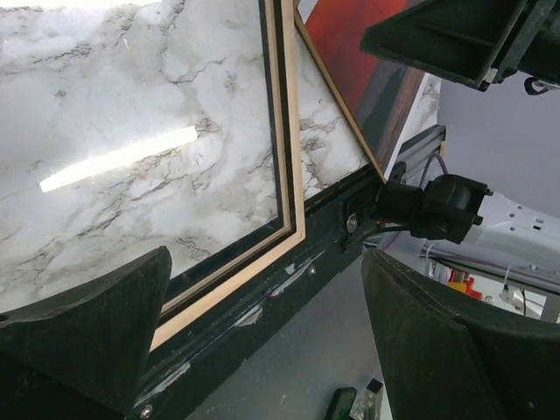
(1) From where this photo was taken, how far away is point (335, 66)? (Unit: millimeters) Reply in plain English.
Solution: From the lens, point (335, 66) is about 367 millimeters away.
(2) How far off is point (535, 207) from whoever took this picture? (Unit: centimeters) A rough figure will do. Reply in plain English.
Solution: The depth of point (535, 207) is 68 centimeters.
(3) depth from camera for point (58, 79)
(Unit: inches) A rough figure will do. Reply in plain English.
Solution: In this image, the depth of point (58, 79) is roughly 7 inches.
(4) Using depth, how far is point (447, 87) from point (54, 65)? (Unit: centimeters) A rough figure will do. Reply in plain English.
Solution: Point (447, 87) and point (54, 65) sit about 71 centimeters from each other.
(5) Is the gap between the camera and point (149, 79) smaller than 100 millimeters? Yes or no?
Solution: no
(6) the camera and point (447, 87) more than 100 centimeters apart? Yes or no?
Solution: no
